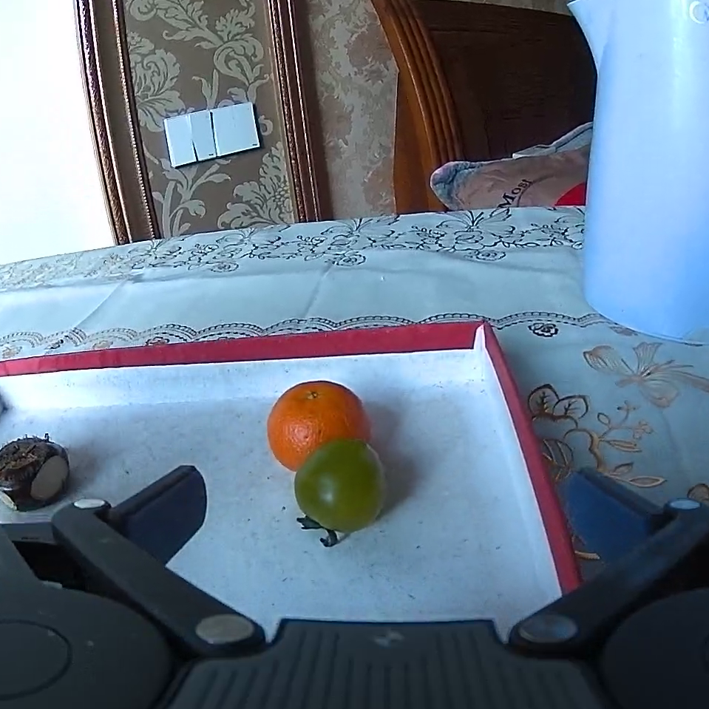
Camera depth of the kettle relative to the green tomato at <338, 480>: farther.
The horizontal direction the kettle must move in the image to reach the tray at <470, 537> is left.
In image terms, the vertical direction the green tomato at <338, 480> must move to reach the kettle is up.
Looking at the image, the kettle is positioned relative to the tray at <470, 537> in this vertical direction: up.
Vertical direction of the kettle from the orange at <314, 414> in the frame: up
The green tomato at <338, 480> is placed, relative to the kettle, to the left in this shot.
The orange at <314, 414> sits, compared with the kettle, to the left in the photo.
